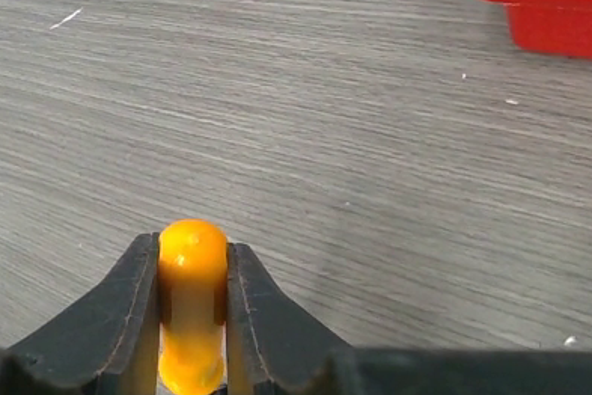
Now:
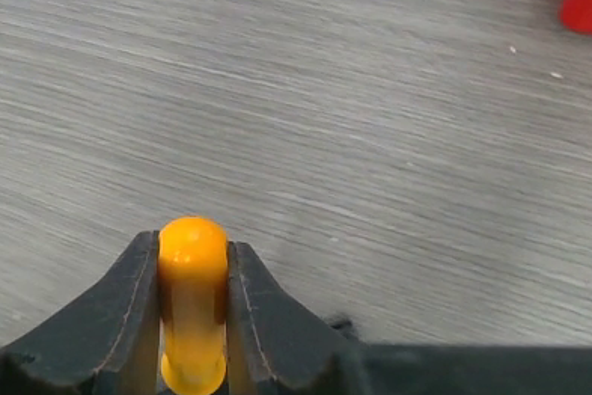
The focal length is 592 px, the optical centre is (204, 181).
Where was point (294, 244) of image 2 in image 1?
hidden
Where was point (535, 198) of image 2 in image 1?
[483, 242]
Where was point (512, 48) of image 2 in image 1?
[463, 74]
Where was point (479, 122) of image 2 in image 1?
[424, 157]
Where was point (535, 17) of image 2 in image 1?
[489, 39]
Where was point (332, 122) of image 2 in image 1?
[272, 160]
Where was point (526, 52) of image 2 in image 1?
[478, 77]
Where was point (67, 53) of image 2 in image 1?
[44, 100]
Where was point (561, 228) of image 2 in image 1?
[512, 278]
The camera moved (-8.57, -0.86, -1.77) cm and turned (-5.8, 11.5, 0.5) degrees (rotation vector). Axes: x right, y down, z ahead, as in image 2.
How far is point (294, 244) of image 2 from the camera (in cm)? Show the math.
In image 1: hidden, so can't triangulate
Depth ≈ 28.0 cm
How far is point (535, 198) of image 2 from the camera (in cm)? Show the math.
In image 1: (483, 242)
Lens distortion: small
Corrected for the turn = (483, 242) rotated by (5.8, -11.5, -0.5) degrees = (348, 178)
Disparity in x = 348 - 535 = -187 px
Pixels from centre = 348 - 204 = 144 px
Depth = (focal length · move right - pixels from centre · move ahead) / disparity = (592 · (-8.57) - 144 · (-1.77)) / (-187) = (-5073.44 - (-254.88)) / (-187) = -4818.56 / (-187) = 25.8 cm
